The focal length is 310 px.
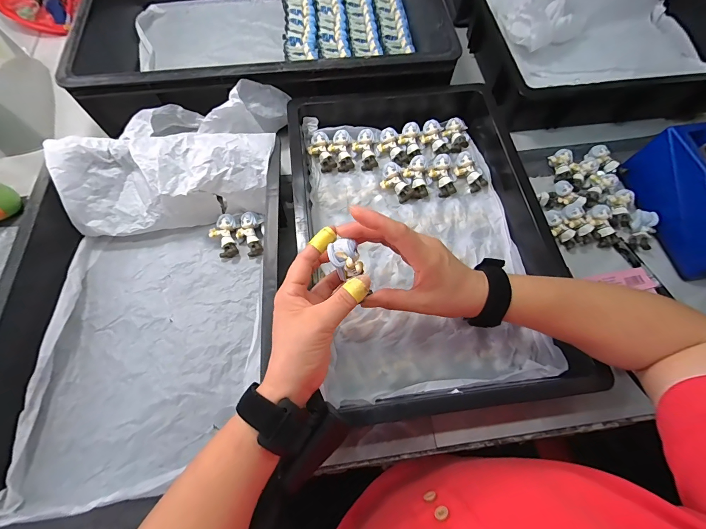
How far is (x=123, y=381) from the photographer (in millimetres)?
387

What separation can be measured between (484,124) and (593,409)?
424 mm

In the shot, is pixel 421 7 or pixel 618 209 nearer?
pixel 618 209

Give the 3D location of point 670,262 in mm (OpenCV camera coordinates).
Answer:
(429, -3, 426)

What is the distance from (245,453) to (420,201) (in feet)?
1.24

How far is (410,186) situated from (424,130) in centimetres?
10.4

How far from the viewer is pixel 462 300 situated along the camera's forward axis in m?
0.29

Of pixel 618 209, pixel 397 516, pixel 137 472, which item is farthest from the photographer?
pixel 618 209

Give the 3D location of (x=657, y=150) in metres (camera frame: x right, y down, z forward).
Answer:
(0.414, -0.155, 0.428)

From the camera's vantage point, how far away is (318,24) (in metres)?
0.62

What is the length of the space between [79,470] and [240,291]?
10.33 inches

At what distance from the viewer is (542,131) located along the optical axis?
21.55 inches

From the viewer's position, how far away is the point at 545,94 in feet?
1.59

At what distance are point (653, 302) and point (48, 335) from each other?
62.4 centimetres

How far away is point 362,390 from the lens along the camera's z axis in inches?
14.30

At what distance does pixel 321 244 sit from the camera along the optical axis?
0.28 metres

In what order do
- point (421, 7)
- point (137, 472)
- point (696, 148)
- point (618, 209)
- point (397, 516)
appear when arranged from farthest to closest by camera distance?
point (421, 7)
point (618, 209)
point (696, 148)
point (137, 472)
point (397, 516)

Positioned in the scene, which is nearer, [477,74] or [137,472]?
[137,472]

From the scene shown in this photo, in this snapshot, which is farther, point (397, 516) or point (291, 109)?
point (291, 109)

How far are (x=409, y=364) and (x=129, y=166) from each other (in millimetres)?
446

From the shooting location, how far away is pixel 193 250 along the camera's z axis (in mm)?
447

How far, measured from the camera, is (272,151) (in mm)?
409

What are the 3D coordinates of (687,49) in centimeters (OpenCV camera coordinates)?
(56.0, -36.1, 52.8)
